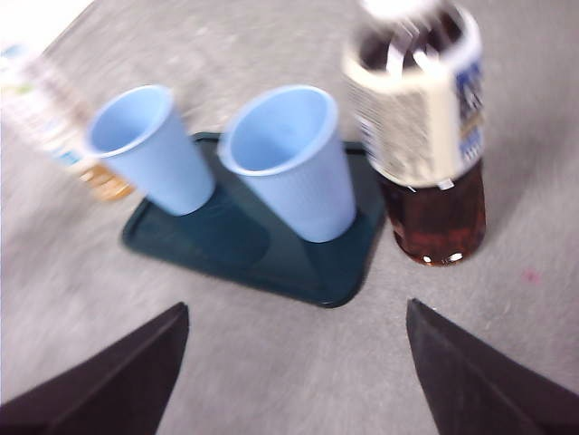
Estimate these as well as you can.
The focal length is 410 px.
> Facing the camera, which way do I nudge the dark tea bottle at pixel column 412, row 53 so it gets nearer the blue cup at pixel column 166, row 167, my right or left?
right
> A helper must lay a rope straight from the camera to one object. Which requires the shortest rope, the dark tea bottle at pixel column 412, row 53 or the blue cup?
the dark tea bottle
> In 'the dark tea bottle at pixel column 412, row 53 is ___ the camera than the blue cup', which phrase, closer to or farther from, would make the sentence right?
closer to
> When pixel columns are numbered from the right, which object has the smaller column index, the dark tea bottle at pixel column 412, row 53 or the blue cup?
the dark tea bottle
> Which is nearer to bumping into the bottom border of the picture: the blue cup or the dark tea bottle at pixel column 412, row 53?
the blue cup
